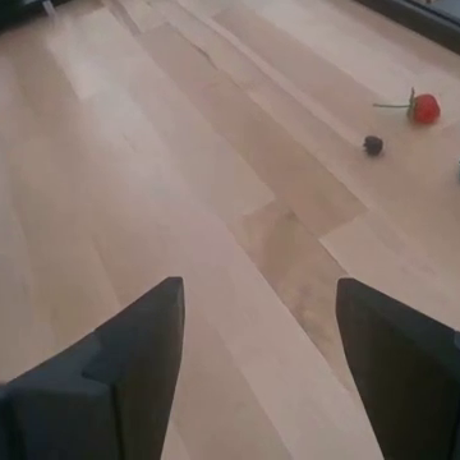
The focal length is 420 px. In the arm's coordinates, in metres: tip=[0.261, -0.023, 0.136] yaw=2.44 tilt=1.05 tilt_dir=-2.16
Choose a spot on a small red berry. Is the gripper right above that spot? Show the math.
Small red berry: pixel (423, 105)
Going straight down, the gripper lands at: (296, 432)
Offset right in the picture ≈ 0.128 m
Offset up in the picture ≈ 0.243 m
Picture right, in the arm's axes = (cos(yaw), sin(yaw)) = (cos(2.44), sin(2.44)) = (-0.764, 0.645)
Picture up, in the arm's axes = (-sin(yaw), cos(yaw)) = (-0.645, -0.764)
Move = offset right × picture right + offset up × picture up = 0.128 × (-0.764, 0.645) + 0.243 × (-0.645, -0.764) = (-0.255, -0.103) m
New position = tip + move = (0.261, -0.023) + (-0.255, -0.103) = (0.006, -0.126) m
Length of the move = √((-0.255)² + (-0.103)²) = 0.275 m
Lined up (within 0.02 m)? 0.275 ≥ 0.02, so no
